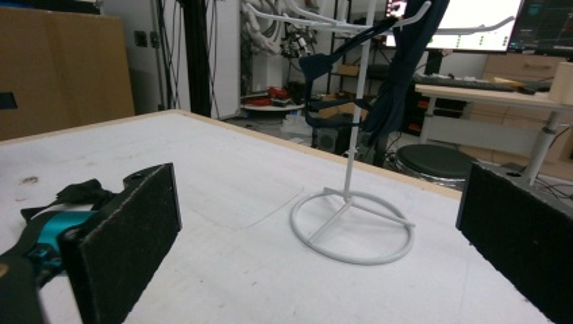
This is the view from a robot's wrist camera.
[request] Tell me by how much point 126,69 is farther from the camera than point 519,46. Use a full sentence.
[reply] Relative to the camera, point 126,69 is deeper than point 519,46 by 0.52 m.
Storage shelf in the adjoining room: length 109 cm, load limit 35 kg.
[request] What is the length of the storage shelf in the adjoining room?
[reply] The storage shelf in the adjoining room is 109 cm long.
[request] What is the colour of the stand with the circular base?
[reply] White.
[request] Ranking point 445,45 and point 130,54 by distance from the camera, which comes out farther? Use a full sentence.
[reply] As for point 445,45 and point 130,54, the farther away is point 130,54.
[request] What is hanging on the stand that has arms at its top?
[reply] A piece of dark blue fabric is hanging on the stand.
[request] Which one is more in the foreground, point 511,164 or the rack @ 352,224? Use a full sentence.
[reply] In this photo, of point 511,164 and the rack @ 352,224, the one closer to the camera is the rack @ 352,224.
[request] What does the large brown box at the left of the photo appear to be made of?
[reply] It appears to be made of cardboard.
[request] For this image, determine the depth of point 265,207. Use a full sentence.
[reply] In this image, the depth of point 265,207 is roughly 0.36 m.
